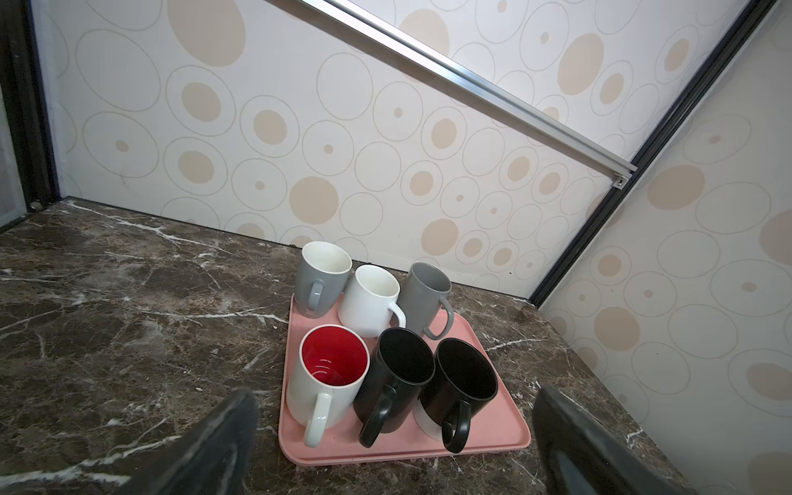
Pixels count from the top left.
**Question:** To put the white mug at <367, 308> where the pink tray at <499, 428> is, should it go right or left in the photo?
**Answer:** Right

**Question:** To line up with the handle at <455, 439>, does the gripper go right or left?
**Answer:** Right

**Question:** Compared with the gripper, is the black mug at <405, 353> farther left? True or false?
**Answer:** False

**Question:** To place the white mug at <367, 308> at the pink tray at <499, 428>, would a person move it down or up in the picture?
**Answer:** Down

